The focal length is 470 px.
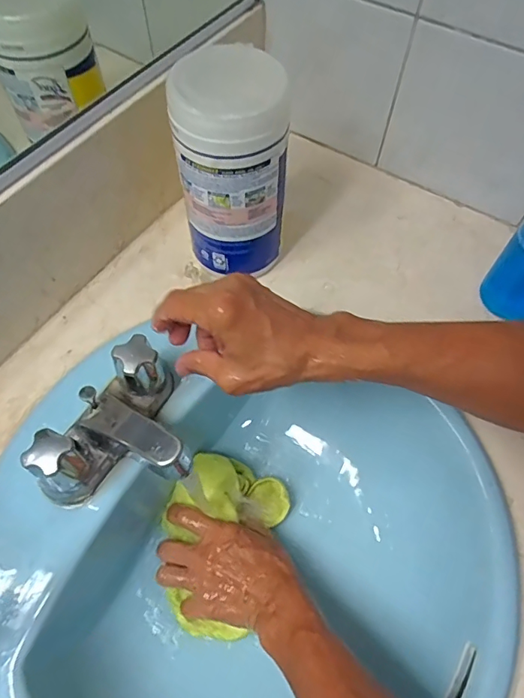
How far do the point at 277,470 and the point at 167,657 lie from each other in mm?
212

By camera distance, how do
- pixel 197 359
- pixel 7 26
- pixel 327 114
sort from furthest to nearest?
pixel 327 114 > pixel 7 26 > pixel 197 359

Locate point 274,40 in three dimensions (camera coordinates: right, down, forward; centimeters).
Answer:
(1.5, -38.5, 58.8)

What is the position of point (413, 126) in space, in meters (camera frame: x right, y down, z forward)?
(0.187, -0.275, 0.581)

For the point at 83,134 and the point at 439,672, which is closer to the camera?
the point at 439,672

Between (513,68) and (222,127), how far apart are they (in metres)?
0.32

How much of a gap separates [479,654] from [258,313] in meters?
0.33

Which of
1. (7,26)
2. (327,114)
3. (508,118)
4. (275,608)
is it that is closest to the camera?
(275,608)

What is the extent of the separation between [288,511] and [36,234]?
1.274 feet

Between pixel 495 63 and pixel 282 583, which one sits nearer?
pixel 282 583

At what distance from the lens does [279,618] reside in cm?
39.8

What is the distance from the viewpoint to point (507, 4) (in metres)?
0.65

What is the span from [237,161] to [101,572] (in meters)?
0.41

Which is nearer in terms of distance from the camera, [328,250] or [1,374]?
[1,374]

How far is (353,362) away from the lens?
32.5 cm

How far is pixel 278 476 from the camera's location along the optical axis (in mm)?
545

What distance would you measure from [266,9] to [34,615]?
67.8 cm

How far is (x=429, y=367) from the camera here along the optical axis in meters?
0.32

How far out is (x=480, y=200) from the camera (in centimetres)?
60.6

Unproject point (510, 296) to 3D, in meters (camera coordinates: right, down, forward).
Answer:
(0.274, -0.058, 0.519)

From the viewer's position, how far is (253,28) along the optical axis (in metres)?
0.59

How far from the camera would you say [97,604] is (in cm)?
45.0

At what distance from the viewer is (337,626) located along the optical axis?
0.45 m
